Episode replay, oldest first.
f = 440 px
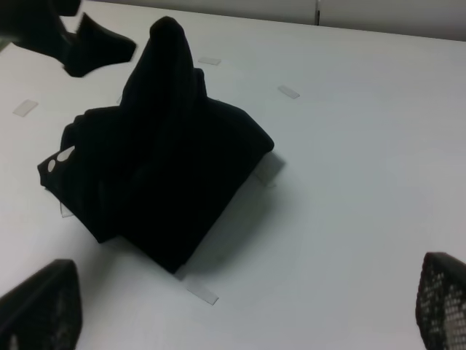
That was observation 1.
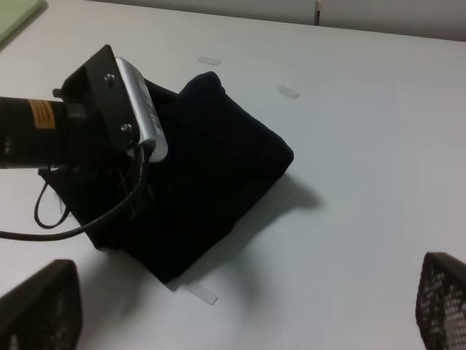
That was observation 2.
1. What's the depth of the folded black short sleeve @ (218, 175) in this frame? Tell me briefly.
Maybe 42.6 cm.
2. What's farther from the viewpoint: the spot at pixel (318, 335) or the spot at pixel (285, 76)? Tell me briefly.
The spot at pixel (285, 76) lies farther out.
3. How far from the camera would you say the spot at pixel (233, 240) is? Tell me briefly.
Maybe 44.1 cm.
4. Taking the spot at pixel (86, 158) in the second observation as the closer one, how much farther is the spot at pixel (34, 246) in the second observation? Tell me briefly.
Depth difference is 13.6 cm.
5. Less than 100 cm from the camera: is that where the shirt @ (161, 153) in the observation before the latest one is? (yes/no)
Yes
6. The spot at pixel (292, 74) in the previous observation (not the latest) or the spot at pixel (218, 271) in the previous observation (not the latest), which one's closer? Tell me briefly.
Looks like the spot at pixel (218, 271) in the previous observation (not the latest).
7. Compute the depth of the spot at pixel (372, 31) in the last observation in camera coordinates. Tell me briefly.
I'd say 67.8 cm.
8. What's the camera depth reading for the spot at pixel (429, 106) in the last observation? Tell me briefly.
Close to 54.7 cm.
